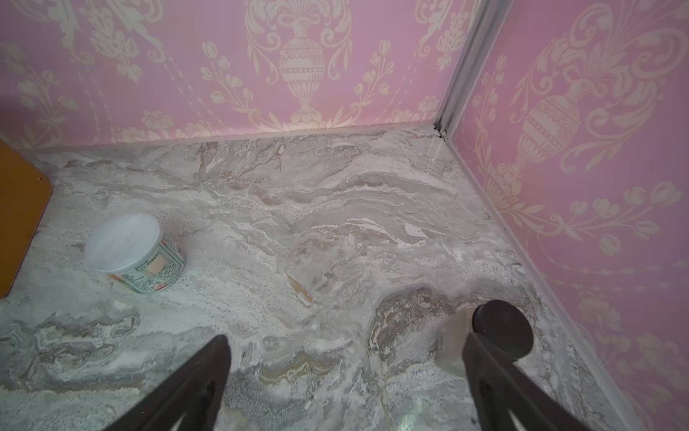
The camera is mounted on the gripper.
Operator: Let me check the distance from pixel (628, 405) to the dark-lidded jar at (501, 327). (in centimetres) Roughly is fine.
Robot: 28 centimetres
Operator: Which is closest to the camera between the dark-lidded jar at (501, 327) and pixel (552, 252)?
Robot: The dark-lidded jar at (501, 327) is nearer the lens.
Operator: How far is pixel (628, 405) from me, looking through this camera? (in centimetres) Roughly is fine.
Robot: About 30 centimetres.
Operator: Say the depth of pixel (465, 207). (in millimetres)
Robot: Pixel (465, 207) sits about 410 millimetres away.
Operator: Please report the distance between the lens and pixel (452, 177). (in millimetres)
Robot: Roughly 451 millimetres.
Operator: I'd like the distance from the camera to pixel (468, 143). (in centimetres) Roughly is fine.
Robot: Depth: 53 centimetres.
